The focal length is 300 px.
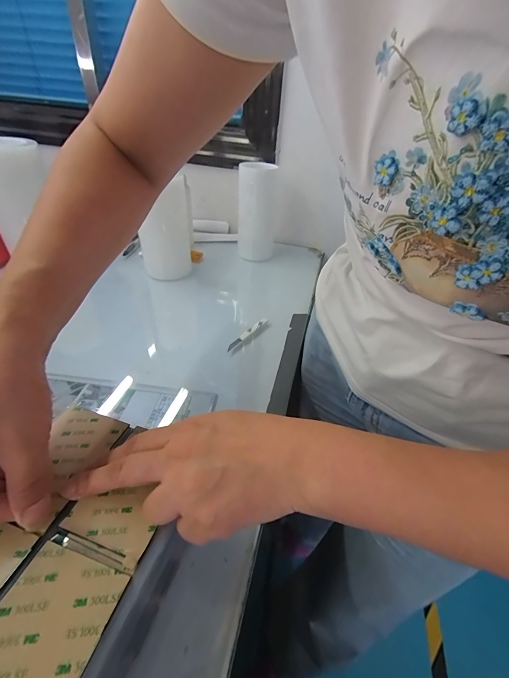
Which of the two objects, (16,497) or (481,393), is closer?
(16,497)

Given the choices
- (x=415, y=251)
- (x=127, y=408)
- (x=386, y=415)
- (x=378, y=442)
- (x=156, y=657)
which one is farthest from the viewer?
(x=127, y=408)

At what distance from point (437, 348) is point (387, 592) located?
0.352 meters

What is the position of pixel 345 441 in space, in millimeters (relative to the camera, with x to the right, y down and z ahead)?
(57, 64, 184)

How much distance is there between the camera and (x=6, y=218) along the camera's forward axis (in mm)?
556

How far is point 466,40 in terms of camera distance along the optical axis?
0.332 feet

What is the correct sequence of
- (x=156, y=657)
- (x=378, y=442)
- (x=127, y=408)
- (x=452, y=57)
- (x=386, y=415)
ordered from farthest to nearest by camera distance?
(x=127, y=408) → (x=386, y=415) → (x=156, y=657) → (x=378, y=442) → (x=452, y=57)

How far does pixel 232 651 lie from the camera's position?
0.726 feet

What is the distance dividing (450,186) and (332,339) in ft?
0.750

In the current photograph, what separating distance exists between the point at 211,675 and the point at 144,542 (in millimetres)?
114

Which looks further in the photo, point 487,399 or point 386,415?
point 386,415

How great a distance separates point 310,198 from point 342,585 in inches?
32.01

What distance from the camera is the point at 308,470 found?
179 millimetres

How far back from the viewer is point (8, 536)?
0.193 m

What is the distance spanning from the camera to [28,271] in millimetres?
204

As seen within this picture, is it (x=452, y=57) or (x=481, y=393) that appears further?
(x=481, y=393)

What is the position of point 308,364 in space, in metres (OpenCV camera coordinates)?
(0.081, 0.039, 0.441)

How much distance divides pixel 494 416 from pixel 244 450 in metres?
0.211

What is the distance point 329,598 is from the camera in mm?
421

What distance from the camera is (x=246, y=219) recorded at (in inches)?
27.48

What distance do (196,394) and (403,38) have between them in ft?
1.246

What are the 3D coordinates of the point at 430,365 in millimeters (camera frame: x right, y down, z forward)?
(144, 22, 239)

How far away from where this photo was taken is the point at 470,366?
0.227m
